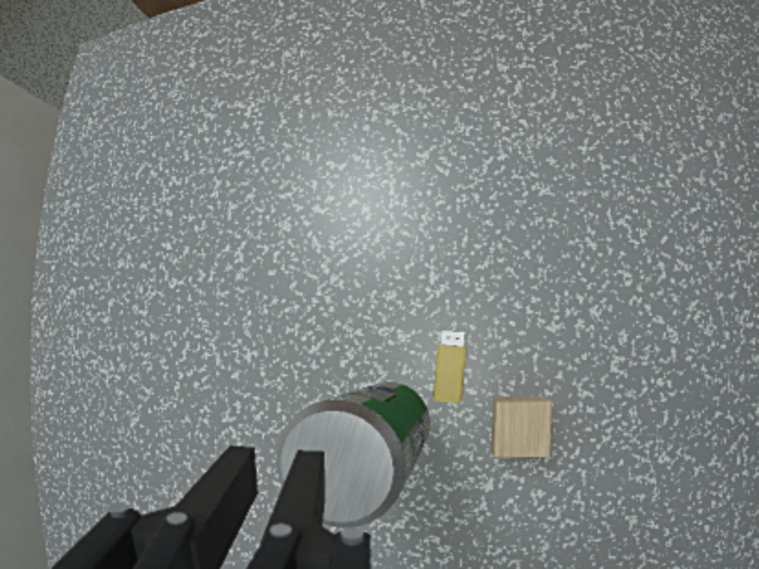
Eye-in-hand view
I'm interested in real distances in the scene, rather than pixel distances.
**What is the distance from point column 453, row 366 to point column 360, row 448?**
13.4 cm.

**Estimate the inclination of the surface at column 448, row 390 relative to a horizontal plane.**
1°.

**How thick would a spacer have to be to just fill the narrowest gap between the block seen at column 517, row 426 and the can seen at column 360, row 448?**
3.9 cm.

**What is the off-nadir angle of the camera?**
13°.

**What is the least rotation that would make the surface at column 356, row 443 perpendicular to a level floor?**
90°.

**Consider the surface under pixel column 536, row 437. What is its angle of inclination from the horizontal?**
0°.

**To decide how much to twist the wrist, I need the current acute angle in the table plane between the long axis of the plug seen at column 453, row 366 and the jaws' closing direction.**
85°.

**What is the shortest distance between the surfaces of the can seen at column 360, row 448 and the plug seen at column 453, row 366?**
0.5 cm.

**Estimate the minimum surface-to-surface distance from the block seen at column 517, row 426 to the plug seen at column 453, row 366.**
1.9 cm.

